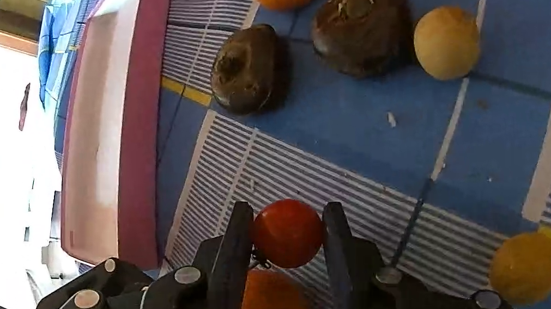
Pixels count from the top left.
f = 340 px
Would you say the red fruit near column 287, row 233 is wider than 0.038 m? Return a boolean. False
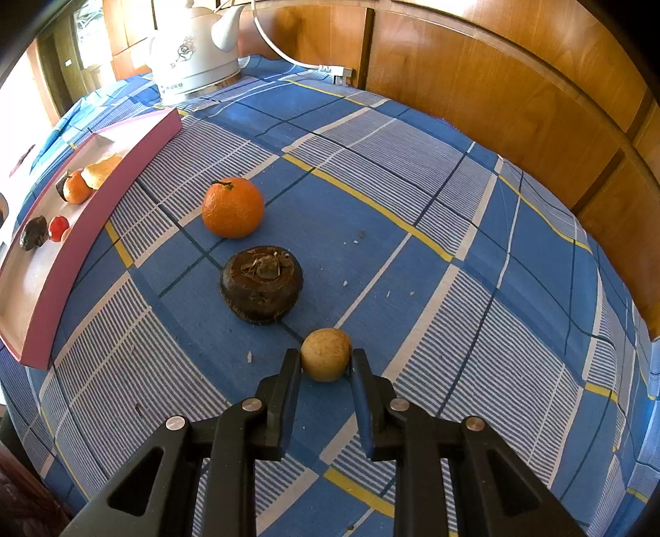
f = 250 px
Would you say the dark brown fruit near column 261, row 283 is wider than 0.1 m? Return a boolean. False
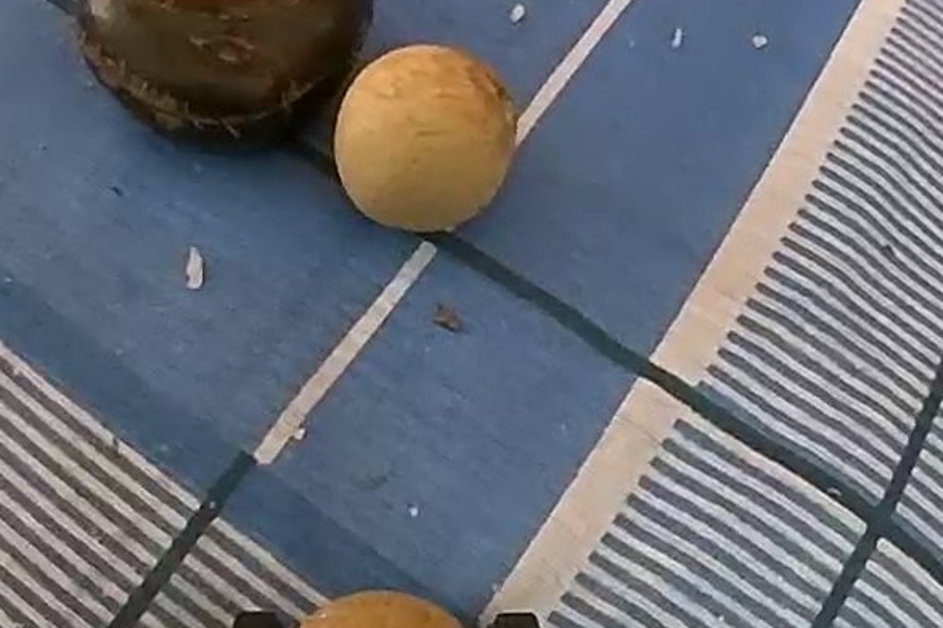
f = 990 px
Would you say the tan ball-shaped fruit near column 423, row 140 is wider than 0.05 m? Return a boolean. False
